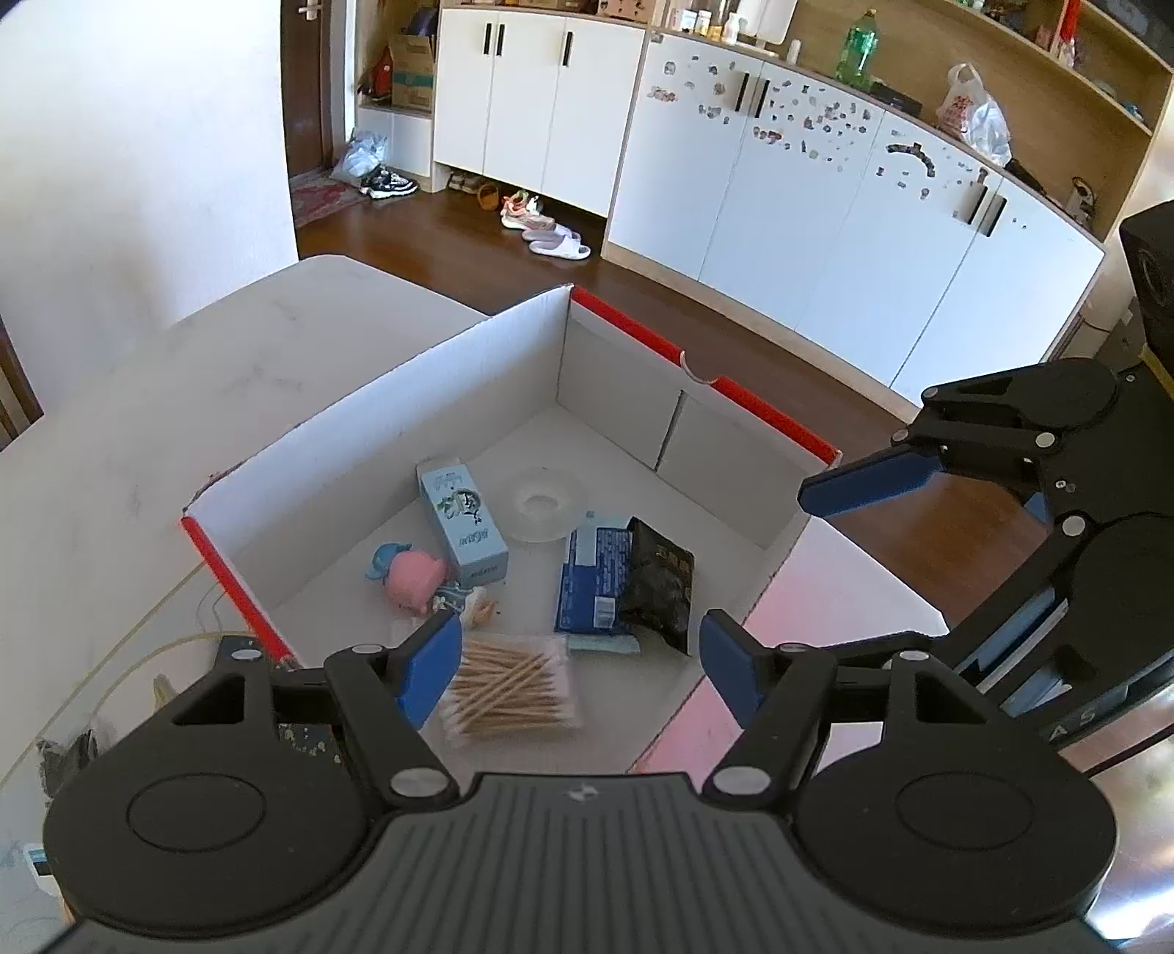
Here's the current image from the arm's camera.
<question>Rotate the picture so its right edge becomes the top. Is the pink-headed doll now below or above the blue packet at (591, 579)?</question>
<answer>below</answer>
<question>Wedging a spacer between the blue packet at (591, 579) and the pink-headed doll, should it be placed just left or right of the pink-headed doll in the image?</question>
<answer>right</answer>
